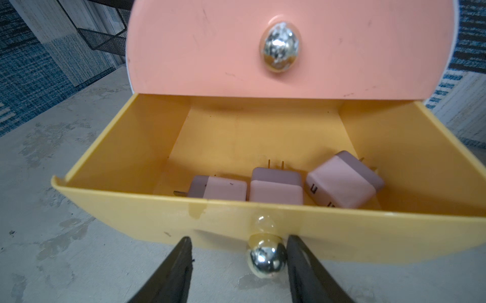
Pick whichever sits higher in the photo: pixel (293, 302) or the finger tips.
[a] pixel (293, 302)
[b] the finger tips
b
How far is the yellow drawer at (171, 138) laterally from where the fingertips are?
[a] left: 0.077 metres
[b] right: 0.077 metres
a
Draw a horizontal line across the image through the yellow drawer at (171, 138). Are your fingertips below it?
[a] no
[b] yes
b
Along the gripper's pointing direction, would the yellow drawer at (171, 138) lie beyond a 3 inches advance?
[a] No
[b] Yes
b
